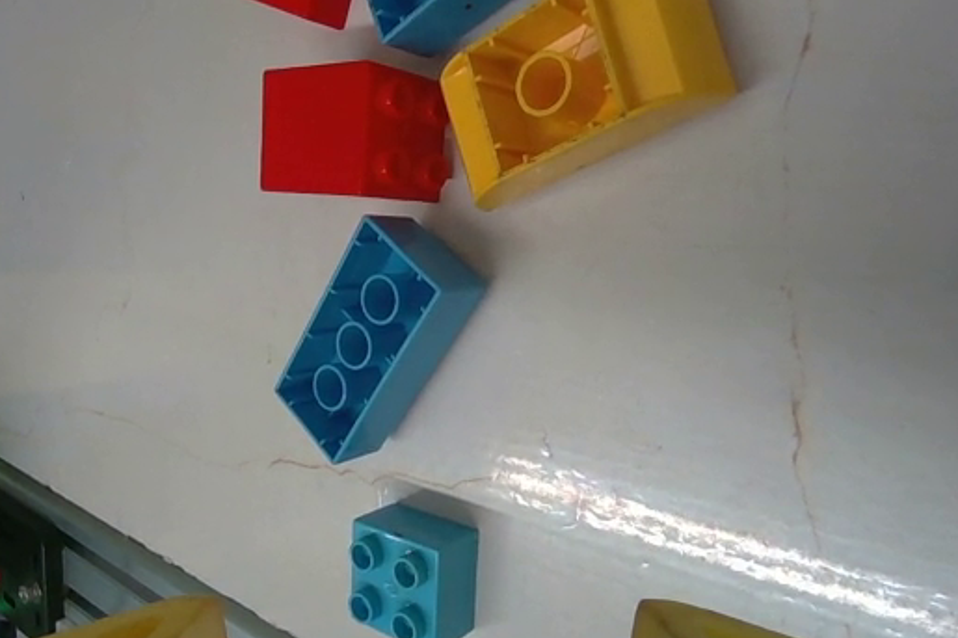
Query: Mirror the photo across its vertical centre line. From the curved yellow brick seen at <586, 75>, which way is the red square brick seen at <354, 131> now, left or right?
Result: Right
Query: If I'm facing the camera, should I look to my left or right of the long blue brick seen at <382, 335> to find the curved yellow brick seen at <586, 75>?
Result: Left
